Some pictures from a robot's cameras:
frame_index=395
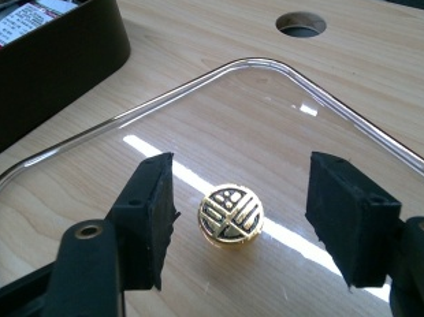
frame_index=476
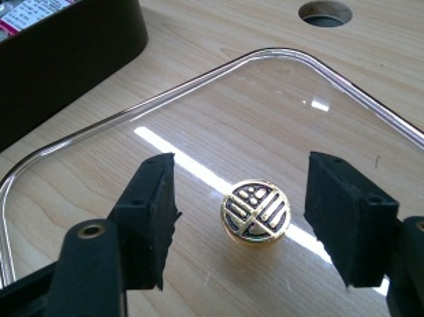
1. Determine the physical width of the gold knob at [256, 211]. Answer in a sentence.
It measures about 3.2cm.
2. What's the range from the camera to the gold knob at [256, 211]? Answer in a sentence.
I'd say 13.8cm.
